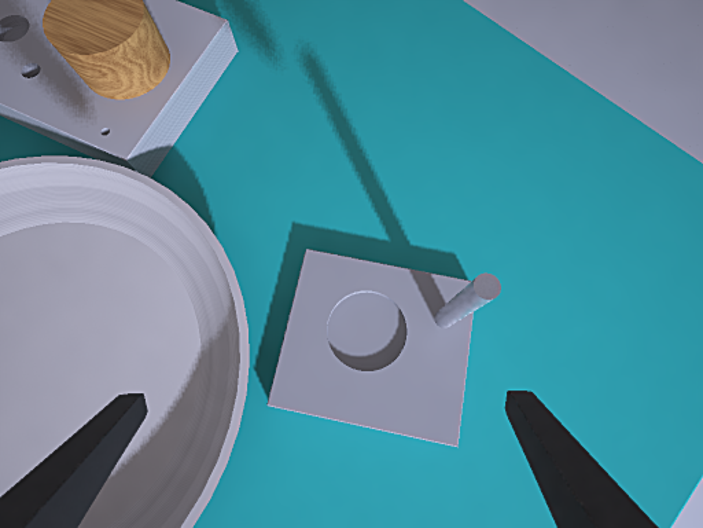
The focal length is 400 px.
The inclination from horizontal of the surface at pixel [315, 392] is 0 deg.
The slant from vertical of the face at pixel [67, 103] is 90 deg.
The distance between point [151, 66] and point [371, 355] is 198 millimeters.
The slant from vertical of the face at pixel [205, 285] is 58 deg.
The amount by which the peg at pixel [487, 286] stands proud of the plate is 70 millimeters.
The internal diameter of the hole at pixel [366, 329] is 41 millimeters.
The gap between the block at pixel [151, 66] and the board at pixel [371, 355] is 108 millimeters.
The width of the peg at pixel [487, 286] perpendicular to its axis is 10 millimeters.
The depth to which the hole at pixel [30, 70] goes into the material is 7 millimeters.
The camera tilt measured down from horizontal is 73 deg.
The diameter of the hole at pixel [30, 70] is 11 millimeters.
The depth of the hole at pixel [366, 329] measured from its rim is 4 millimeters.
